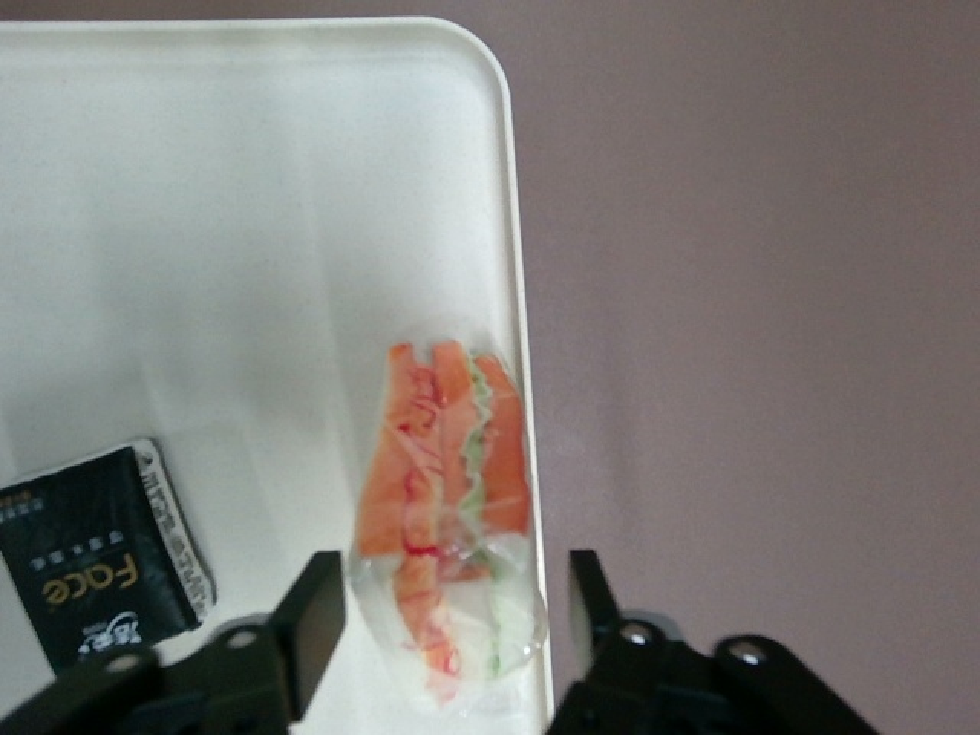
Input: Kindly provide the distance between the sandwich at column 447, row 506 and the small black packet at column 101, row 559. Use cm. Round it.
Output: About 13 cm.
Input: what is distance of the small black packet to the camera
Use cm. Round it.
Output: 21 cm.
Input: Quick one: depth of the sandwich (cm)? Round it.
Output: 17 cm or so.
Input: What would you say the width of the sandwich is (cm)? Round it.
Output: The sandwich: about 5 cm.
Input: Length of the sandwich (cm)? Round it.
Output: About 12 cm.
